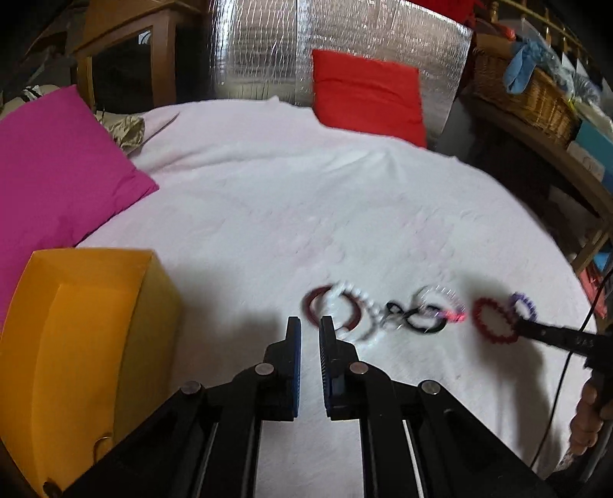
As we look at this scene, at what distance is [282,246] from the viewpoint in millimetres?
247

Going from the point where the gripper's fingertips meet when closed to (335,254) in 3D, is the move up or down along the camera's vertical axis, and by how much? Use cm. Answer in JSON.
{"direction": "up", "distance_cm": 4.4}

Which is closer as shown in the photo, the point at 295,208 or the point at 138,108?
the point at 295,208

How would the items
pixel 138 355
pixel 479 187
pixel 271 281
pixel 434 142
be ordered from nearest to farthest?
pixel 138 355
pixel 271 281
pixel 479 187
pixel 434 142

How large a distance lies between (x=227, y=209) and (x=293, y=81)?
73.7 cm

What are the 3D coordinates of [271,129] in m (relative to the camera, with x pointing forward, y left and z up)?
(0.424, 0.072, 0.275)

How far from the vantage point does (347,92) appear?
601mm

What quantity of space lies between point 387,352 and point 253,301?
0.124 meters

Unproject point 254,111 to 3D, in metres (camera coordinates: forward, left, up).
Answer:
(0.432, 0.115, 0.336)

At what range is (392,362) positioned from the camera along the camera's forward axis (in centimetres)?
17.5

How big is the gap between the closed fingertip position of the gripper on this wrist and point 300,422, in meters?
0.076

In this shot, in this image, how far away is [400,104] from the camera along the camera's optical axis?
61.8 cm

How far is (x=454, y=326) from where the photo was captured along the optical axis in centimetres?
19.8

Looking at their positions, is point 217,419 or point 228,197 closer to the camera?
point 217,419

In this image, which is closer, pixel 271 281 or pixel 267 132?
pixel 271 281

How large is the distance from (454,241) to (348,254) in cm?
16.7

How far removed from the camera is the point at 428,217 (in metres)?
0.311

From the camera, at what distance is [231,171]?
364 mm

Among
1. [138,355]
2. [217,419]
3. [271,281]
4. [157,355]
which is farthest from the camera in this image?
[271,281]

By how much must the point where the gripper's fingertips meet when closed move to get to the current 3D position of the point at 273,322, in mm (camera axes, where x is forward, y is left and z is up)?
(58, 27, -14)

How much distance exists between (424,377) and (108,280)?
29.4cm

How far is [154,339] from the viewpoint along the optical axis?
12.9cm

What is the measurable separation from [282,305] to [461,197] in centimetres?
41.8

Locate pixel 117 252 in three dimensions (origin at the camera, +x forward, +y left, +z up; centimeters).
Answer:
(13.4, 14.0, 0.8)

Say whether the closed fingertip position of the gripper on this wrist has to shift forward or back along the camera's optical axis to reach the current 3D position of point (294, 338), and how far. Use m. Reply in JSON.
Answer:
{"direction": "back", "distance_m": 0.029}

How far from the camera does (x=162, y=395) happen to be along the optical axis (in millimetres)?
125

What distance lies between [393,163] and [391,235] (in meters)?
0.255
